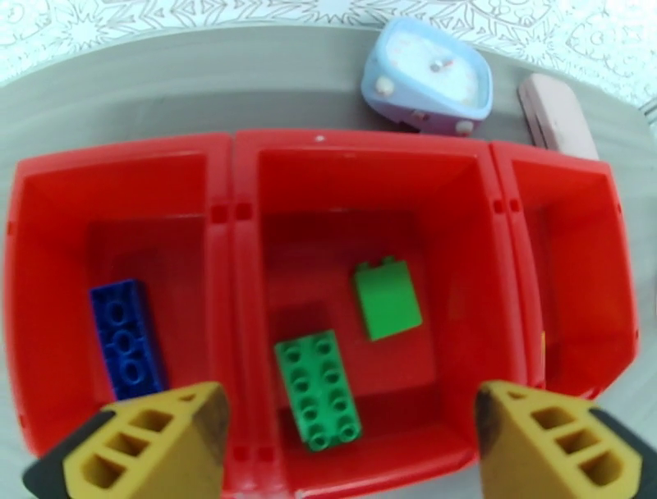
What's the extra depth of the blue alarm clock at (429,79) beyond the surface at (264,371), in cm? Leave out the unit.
10
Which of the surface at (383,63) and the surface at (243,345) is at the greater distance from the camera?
surface at (383,63)
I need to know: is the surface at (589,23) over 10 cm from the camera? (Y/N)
Y
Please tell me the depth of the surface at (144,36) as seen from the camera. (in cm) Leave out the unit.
22
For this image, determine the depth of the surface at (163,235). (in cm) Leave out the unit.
18
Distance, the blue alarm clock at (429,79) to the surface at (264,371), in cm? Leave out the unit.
20
